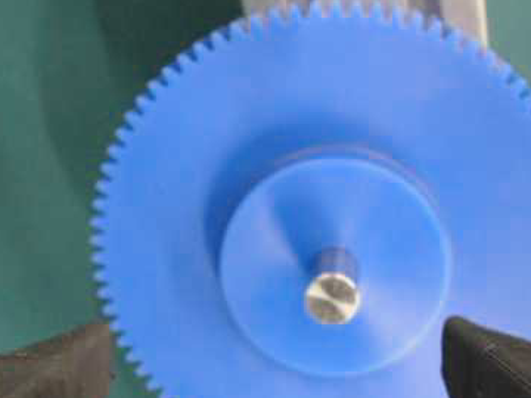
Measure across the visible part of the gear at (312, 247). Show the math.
Real size ≈ 11.2 cm
Edges: (154, 390), (510, 69)
Size in pixels = sqrt((510 - 154)^2 + (390 - 69)^2) = 479 px
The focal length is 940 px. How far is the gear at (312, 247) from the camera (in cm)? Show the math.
Depth = focal length * real size / size in pixels = 940 * 11.2 / 479 = 22.0 cm
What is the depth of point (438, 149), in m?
0.20
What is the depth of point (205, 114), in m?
0.20
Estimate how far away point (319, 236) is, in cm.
20.4
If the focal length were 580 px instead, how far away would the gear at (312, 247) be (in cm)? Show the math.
Depth = focal length * real size / size in pixels = 580 * 11.2 / 479 = 13.6 cm
